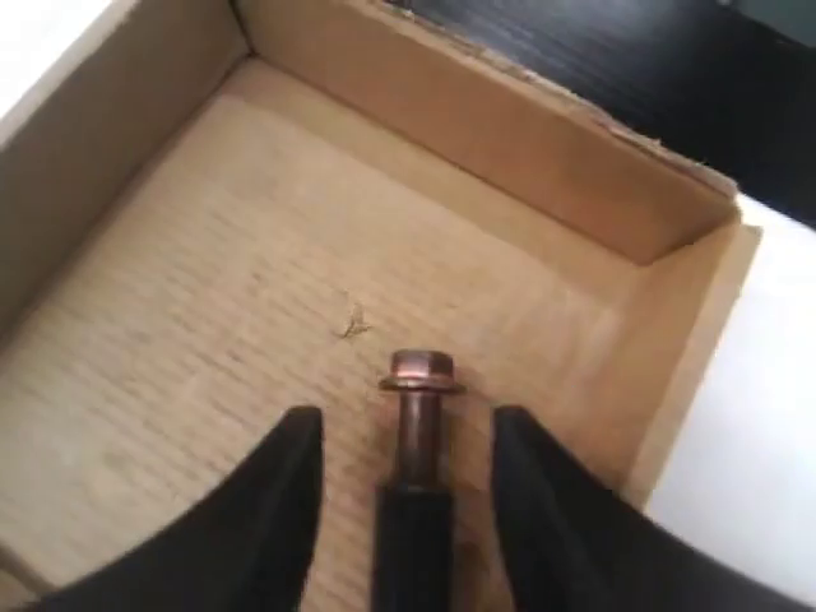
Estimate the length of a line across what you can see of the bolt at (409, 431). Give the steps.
Actual size ~ 3.1 cm
Opposite edges: (396, 479), (432, 350)
Size in the image = sqrt((432 - 396)**2 + (479 - 350)**2) = 134 px
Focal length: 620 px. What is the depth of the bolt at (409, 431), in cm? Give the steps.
Depth = focal length * actual size / size in the image = 620 * 3.1 / 134 = 14.3 cm
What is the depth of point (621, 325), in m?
0.168
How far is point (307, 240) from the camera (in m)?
0.179
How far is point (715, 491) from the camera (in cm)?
16.2
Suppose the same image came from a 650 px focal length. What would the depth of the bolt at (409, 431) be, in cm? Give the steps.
Depth = focal length * actual size / size in the image = 650 * 3.1 / 134 = 15.0 cm
